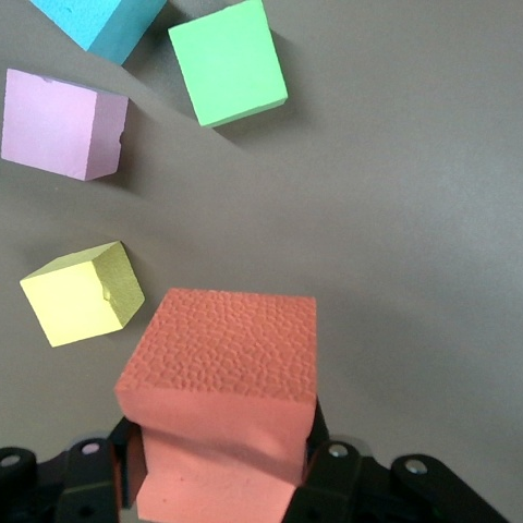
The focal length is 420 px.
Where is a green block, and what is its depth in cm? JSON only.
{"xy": [228, 61], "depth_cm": 26.2}
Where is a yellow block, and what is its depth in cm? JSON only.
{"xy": [82, 293], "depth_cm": 31.9}
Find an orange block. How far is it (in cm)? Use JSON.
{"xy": [224, 365], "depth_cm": 12.4}
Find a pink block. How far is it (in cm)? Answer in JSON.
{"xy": [64, 123], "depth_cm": 28.1}
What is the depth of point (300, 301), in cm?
15.5
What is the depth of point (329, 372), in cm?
39.3
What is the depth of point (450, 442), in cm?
40.9
